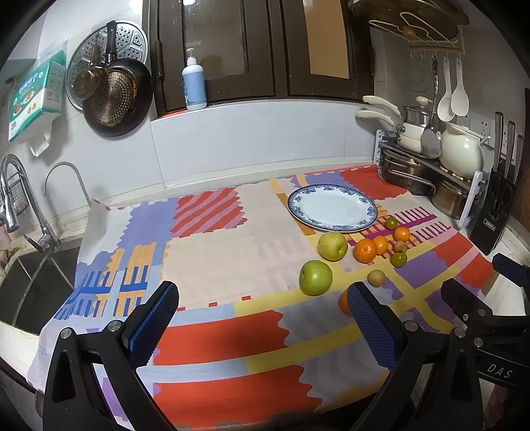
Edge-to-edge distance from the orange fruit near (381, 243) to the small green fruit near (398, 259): 0.019 m
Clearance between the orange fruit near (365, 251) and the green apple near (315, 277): 0.076 m
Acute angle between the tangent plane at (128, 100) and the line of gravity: 5°
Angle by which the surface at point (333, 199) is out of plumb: 88°
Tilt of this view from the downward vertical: 58°
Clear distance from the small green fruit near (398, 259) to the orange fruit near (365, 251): 0.032 m
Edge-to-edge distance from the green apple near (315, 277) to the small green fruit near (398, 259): 0.132 m
